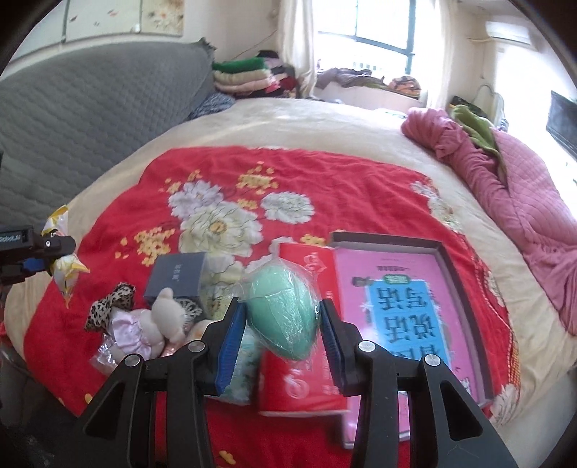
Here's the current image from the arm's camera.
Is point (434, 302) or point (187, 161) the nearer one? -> Point (434, 302).
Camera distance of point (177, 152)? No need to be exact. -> Approx. 60 cm.
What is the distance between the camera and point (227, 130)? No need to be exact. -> Approx. 84 cm.
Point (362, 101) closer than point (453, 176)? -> No.
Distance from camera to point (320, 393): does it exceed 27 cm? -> No.
